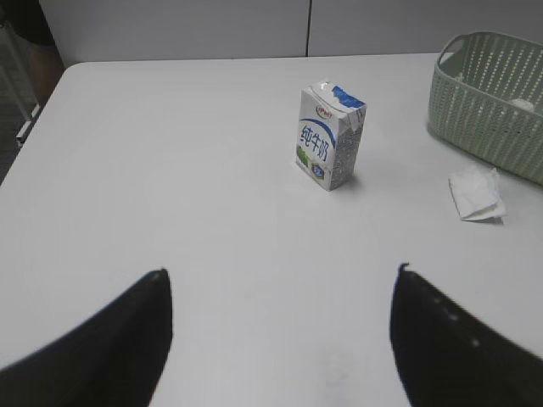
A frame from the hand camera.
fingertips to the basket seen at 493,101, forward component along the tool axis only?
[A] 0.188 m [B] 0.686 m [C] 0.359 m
C
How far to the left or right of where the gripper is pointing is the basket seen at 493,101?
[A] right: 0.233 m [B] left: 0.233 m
A
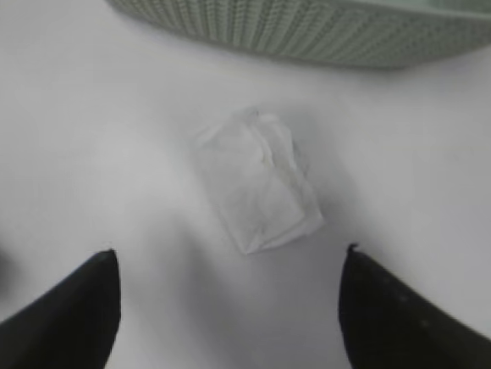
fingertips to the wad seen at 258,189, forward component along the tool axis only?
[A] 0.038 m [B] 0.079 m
B
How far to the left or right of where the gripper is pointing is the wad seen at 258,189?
Right: 0.014 m.
